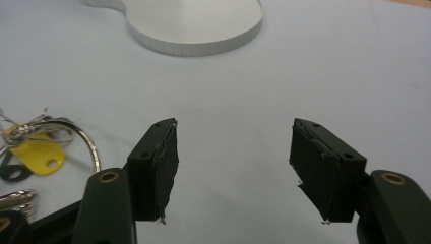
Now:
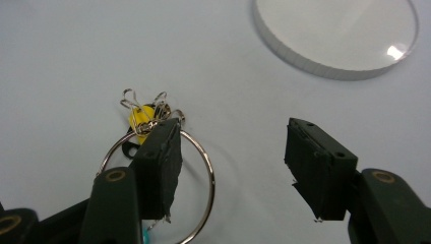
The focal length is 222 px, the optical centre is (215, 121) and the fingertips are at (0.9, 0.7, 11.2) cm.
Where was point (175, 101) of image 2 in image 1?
[58, 111]
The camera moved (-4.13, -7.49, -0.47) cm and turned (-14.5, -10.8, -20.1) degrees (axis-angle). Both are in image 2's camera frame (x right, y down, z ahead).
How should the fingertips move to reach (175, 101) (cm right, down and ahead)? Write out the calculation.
Same point in image 1: (58, 111)
Lens distortion: small
With the camera's turn undone = (58, 111) rotated by (14.5, 10.8, 20.1) degrees = (127, 12)
Disparity in y = 12 - 101 = -89 px
Pixels from centre = 12 - 121 = -109 px
Depth = (focal length · move down - pixels from centre · move ahead) / disparity = (222 · (-7.49) - (-109) · (-0.47)) / (-89) = (-1662.78 - 51.23) / (-89) = -1714.01 / (-89) = 19.3 cm
Right of the camera = (x - centre x) · depth / focal length = (175 - 215) · 19.3 / 222 = -3.5 cm
Down from the camera = (y - centre y) · depth / focal length = (101 - 121) · 19.3 / 222 = -1.7 cm
From the fingertips = (right, down, depth) - fingertips = (-3.5, -1.7, 19.3) - (0.9, 0.7, 11.2) = (-4.4, -2.4, 8.1) cm
Is that point where the fingertips would close? no
